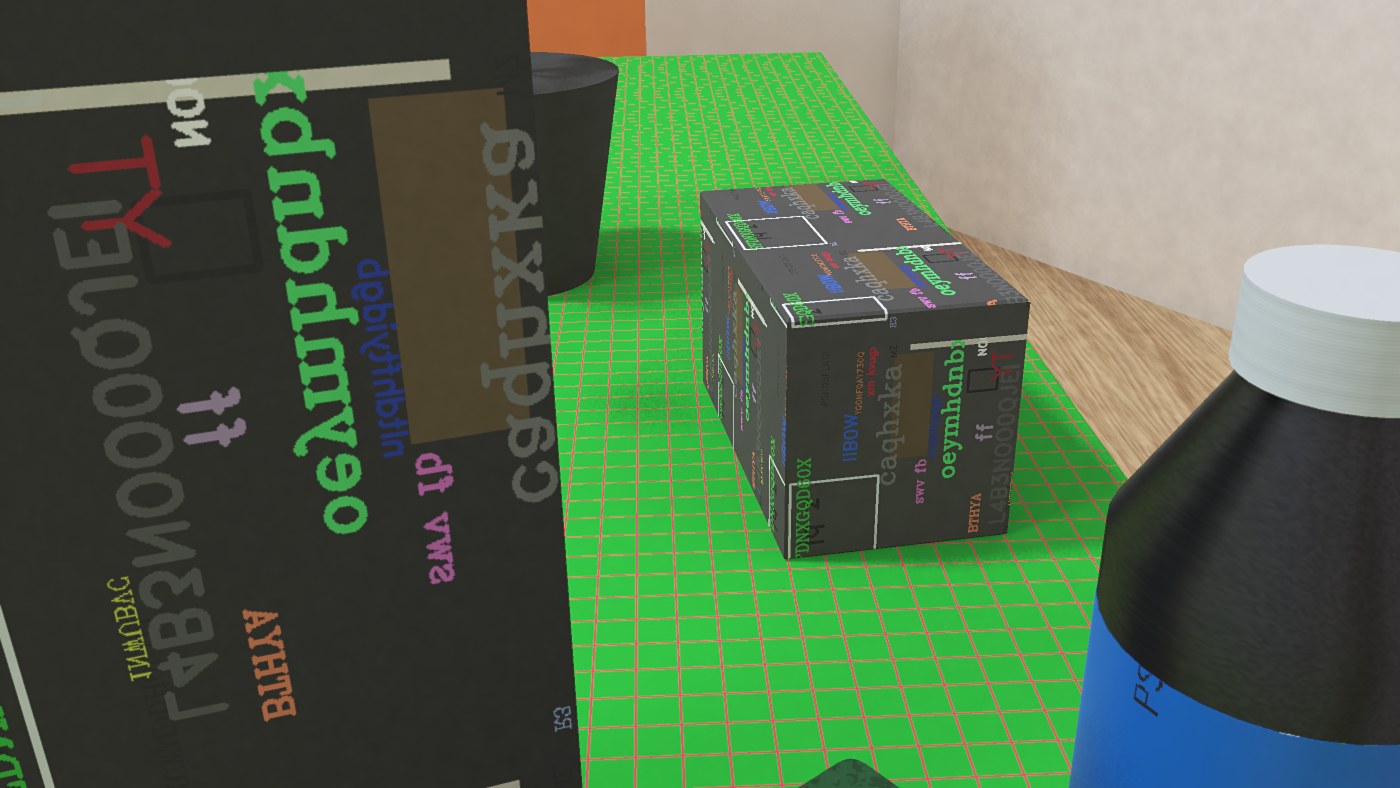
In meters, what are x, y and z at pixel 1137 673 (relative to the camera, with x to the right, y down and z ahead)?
(0.063, 0.040, 0.183)

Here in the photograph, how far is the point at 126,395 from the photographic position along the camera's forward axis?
163 mm

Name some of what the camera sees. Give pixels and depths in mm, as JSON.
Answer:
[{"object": "box", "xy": [860, 366], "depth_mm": 334}]

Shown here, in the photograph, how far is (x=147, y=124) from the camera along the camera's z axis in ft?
0.496

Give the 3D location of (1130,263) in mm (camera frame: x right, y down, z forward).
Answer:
(1057, -320, 3116)

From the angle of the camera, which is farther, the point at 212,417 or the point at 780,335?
the point at 780,335

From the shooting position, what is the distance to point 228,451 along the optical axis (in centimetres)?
17.0

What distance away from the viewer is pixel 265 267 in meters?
0.162

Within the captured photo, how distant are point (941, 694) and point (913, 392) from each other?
82 millimetres

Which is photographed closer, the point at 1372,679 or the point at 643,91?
the point at 1372,679

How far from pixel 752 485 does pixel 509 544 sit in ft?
0.671

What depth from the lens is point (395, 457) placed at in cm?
17.9

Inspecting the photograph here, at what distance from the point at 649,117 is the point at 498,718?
0.698 m

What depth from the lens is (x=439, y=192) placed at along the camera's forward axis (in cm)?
16.6

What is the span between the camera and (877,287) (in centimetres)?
34.5

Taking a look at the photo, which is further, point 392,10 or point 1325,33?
point 1325,33

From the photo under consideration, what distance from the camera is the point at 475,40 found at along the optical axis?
0.523 feet

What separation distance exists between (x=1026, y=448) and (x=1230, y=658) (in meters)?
0.249
